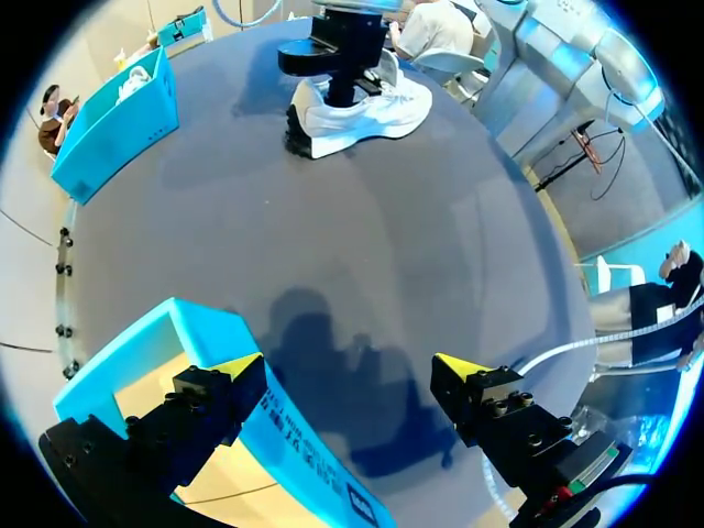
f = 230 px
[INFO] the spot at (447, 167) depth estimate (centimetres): 36.3
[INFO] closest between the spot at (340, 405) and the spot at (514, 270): spot at (340, 405)
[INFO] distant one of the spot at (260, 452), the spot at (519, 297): spot at (519, 297)
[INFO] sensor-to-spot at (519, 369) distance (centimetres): 29.0
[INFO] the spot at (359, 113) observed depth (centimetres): 27.3
